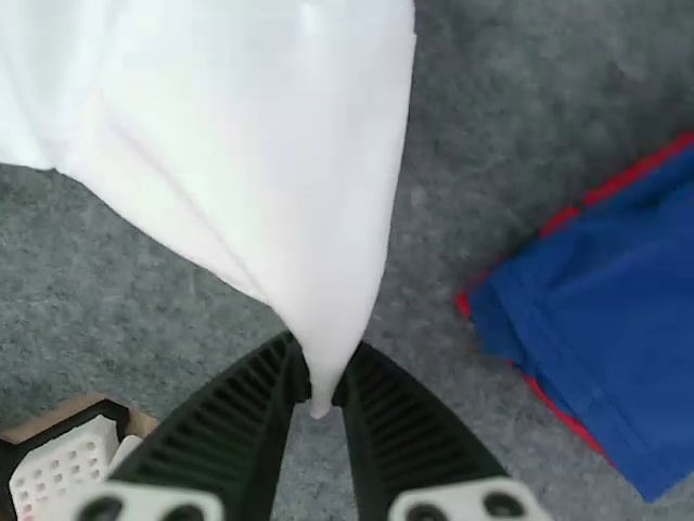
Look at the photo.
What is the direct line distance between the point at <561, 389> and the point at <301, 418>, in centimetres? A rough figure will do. 13
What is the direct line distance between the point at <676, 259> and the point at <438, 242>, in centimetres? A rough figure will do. 10
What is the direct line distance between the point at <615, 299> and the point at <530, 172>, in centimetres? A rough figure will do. 7
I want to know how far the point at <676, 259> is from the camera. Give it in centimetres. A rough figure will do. 21
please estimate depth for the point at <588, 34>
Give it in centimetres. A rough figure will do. 21
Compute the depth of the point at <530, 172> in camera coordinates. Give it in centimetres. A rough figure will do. 23
